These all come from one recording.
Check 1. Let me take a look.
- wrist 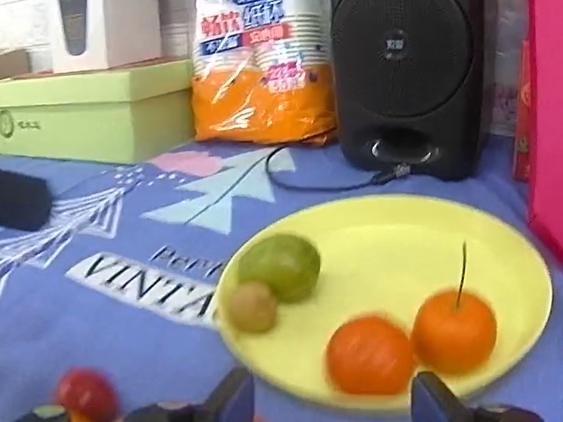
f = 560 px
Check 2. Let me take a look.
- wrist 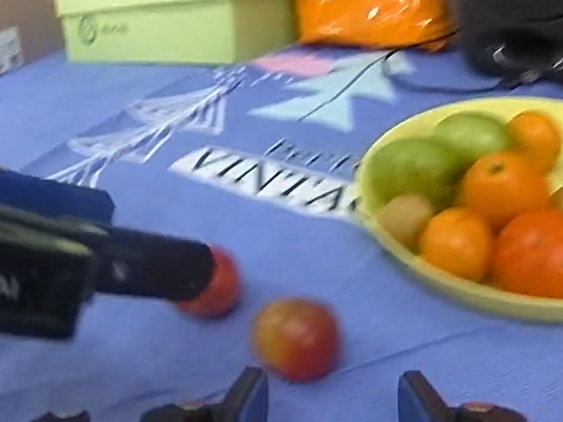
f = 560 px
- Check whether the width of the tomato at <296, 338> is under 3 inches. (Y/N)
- Y.
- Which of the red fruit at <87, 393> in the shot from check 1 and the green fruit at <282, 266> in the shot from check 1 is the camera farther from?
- The green fruit.
